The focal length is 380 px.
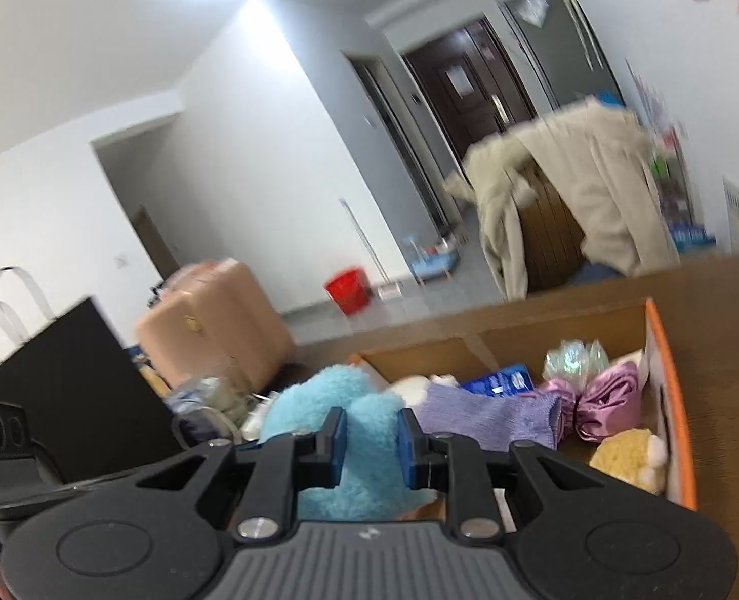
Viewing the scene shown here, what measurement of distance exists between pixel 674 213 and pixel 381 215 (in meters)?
2.023

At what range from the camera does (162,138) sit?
324.3 centimetres

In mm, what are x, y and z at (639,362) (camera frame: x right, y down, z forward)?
(233, 50, 261)

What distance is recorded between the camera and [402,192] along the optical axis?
3197mm

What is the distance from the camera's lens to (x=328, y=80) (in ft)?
8.634

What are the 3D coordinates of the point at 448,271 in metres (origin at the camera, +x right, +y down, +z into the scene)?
(0.609, -0.224, 2.863)

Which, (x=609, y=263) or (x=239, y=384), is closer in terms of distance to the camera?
(x=239, y=384)

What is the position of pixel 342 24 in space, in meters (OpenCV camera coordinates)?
(-0.277, -2.824, 3.075)

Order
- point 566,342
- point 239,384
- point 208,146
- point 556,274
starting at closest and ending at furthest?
point 566,342 < point 239,384 < point 556,274 < point 208,146

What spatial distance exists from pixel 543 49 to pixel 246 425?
9.385ft

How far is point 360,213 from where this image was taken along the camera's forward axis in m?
2.864

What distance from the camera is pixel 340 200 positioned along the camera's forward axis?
2871 millimetres

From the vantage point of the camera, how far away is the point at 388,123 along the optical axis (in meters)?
3.383

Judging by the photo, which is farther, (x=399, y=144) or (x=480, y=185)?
(x=399, y=144)

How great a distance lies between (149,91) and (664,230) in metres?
3.796

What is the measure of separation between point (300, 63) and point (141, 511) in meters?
2.998

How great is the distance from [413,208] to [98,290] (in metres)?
2.677

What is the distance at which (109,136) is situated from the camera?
2.426 meters

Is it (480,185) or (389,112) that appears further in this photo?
(389,112)

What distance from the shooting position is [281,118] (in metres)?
2.669

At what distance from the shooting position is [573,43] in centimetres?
188.2

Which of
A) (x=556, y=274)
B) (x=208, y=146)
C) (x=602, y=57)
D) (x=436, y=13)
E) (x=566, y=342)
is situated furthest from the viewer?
(x=436, y=13)

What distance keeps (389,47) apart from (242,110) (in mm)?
2292
